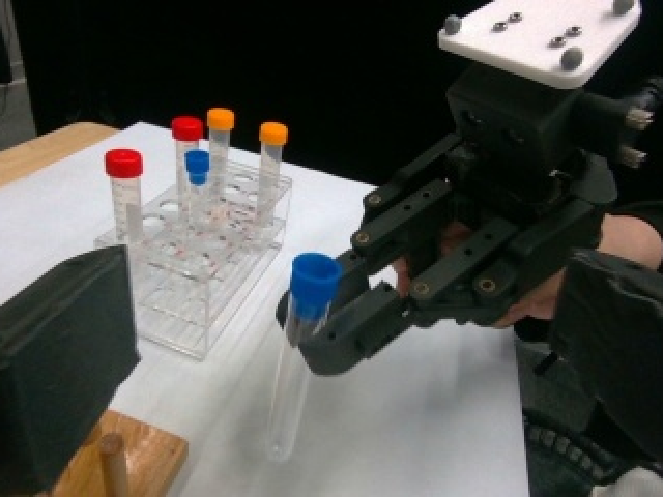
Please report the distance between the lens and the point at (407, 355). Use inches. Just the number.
13.4

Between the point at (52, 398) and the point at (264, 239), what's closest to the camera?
point at (52, 398)

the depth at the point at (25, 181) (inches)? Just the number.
17.2

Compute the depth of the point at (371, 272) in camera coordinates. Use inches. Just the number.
7.7

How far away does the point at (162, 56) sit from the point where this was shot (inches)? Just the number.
42.3

